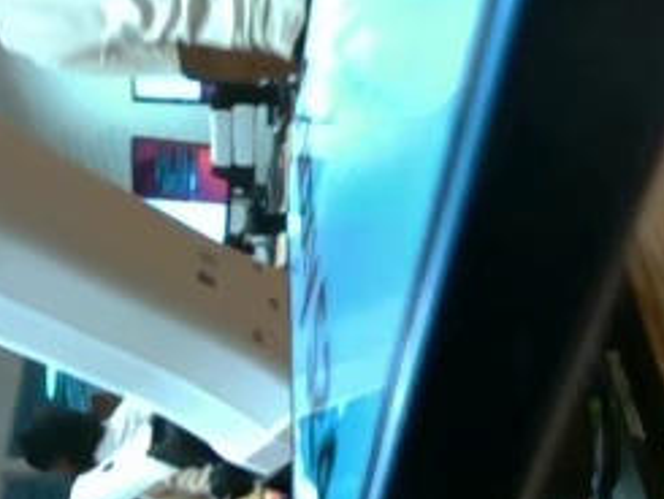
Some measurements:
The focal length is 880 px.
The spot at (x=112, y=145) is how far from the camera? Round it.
Approximately 154 inches
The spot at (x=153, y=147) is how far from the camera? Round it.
Approximately 146 inches
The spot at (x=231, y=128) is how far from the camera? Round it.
Approximately 129 inches
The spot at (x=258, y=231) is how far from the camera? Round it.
Approximately 80 inches
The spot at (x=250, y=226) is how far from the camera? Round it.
Approximately 81 inches
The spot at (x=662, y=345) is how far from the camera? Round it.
Approximately 15 inches
